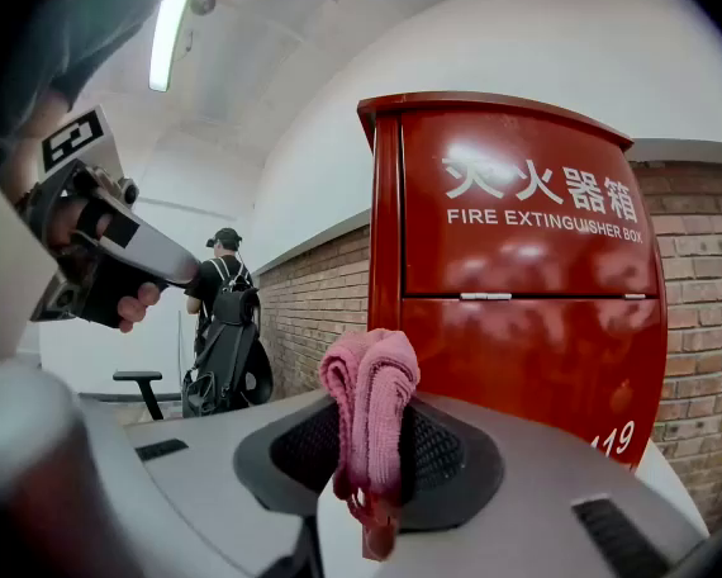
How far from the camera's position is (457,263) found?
0.126m

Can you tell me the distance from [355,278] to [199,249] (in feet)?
6.615

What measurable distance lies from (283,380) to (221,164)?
259.1 centimetres

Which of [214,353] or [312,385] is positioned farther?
[312,385]

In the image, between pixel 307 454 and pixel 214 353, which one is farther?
pixel 214 353

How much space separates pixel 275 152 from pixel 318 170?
5.293 feet

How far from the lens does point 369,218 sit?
2.516ft

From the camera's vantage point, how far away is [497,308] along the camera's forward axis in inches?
4.47

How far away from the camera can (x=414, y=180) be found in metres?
0.143

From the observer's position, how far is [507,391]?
102 millimetres

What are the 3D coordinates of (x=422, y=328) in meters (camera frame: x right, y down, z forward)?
(0.042, 0.028, 0.126)

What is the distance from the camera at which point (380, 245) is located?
14.3 centimetres

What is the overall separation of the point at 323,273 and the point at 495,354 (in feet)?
3.505

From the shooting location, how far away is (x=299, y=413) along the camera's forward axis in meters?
0.070

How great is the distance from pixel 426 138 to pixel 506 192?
87 millimetres

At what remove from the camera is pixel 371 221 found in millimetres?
149

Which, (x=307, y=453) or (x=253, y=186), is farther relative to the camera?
(x=253, y=186)

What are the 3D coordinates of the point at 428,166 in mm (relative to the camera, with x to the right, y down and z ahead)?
(56, -104, 141)

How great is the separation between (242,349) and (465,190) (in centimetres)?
80.0

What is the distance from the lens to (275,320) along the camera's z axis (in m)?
1.637

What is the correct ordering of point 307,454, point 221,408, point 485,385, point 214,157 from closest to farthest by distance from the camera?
1. point 307,454
2. point 485,385
3. point 221,408
4. point 214,157

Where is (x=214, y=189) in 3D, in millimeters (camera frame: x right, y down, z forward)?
(-1758, -1189, 1862)

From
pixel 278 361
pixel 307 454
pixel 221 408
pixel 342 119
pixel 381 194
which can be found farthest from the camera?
pixel 278 361
